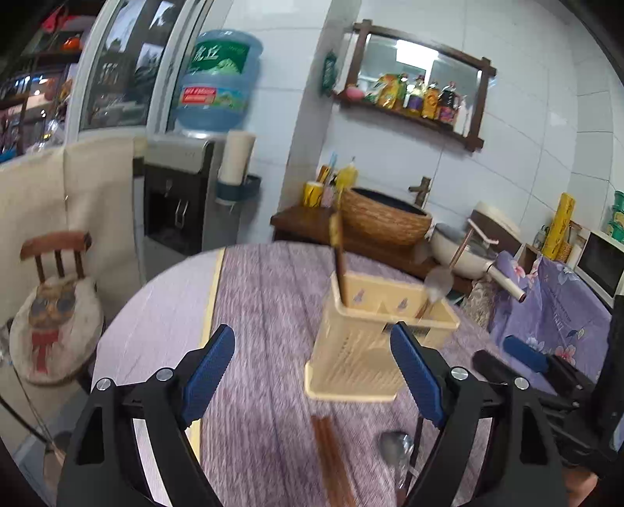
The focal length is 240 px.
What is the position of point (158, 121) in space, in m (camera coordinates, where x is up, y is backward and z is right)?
(0.565, -0.691, -0.623)

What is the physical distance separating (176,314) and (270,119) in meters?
0.76

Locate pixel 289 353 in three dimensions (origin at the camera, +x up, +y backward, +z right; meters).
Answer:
(-0.135, -0.334, -0.035)

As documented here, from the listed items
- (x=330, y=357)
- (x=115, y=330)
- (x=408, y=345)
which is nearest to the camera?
(x=408, y=345)

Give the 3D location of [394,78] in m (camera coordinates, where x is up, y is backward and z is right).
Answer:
(0.861, -0.833, 0.384)

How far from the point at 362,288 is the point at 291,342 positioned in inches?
6.04

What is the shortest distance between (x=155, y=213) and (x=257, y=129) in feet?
1.68

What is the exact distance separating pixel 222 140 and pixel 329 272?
1.708 ft

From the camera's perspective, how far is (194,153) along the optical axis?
600 mm

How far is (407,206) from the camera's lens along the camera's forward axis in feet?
3.32

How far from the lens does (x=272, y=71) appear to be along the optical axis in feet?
2.27

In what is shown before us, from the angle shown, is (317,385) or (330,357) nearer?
(330,357)

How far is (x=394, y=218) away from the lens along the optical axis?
768 mm

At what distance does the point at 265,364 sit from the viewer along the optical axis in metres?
0.30

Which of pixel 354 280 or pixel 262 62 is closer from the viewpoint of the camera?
pixel 354 280

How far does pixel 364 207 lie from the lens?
800 mm

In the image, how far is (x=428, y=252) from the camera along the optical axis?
920mm

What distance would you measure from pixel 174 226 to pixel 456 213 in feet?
4.23

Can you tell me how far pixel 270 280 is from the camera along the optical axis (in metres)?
0.49

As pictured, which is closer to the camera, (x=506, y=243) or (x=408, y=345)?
(x=408, y=345)

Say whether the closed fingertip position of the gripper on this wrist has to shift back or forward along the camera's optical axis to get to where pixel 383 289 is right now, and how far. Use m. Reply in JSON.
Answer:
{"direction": "forward", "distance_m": 0.142}

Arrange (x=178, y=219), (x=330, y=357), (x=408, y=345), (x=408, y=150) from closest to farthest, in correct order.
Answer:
(x=408, y=345)
(x=330, y=357)
(x=178, y=219)
(x=408, y=150)

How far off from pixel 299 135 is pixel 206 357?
0.92 metres

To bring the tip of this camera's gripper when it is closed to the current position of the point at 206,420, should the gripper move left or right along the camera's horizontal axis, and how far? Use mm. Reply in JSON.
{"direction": "left", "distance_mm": 119}

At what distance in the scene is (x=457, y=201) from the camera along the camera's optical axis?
1.04 metres

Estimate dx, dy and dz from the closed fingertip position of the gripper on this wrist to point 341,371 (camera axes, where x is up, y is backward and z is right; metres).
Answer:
(-0.088, -0.117, 0.032)

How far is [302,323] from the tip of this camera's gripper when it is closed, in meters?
0.28
